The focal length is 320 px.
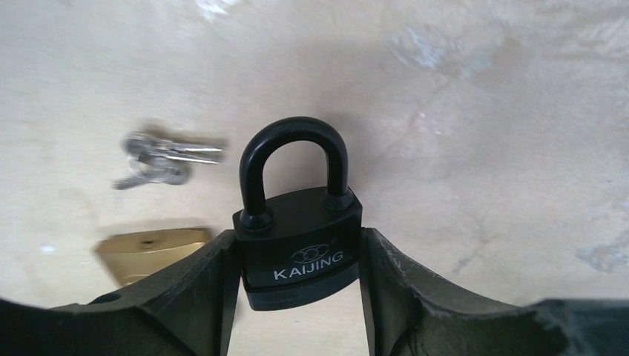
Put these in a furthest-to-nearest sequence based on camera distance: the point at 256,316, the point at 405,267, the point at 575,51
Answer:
the point at 256,316, the point at 575,51, the point at 405,267

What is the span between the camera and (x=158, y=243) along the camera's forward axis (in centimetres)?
17.7

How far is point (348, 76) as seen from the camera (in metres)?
0.135

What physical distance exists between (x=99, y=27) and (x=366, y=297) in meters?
0.154

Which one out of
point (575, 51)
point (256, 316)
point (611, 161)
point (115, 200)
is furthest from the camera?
point (256, 316)

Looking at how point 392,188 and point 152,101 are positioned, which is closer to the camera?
point 152,101

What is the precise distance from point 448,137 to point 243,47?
0.099 metres

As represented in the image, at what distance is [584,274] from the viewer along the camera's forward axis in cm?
19.7

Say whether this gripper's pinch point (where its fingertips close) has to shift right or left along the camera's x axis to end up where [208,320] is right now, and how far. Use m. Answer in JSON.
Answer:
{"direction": "left", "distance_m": 0.025}

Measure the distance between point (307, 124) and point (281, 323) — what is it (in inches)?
7.11

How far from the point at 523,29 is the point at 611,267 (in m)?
0.165

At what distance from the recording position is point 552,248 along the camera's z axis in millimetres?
186

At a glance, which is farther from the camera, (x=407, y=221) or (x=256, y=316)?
(x=256, y=316)

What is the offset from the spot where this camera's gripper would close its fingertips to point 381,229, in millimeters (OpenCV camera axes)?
(43, 3, 33)

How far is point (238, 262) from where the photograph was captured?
130 millimetres

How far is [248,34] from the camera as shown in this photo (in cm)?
12.7

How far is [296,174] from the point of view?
0.163m

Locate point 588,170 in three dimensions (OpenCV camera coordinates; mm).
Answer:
(133, -5, 156)

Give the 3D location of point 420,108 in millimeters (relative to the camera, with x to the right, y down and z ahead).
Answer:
(45, -32, 141)

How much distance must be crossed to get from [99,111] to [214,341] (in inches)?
4.63

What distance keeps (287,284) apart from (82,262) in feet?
0.517

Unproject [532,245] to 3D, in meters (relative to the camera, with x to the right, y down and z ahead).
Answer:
(0.125, 0.037, 0.185)

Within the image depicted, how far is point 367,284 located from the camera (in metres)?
0.127

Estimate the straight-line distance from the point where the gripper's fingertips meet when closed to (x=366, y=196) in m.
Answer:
0.042

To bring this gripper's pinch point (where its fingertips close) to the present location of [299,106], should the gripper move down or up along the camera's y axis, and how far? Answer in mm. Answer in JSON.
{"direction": "up", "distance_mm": 58}

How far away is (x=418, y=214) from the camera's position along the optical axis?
17.5 centimetres
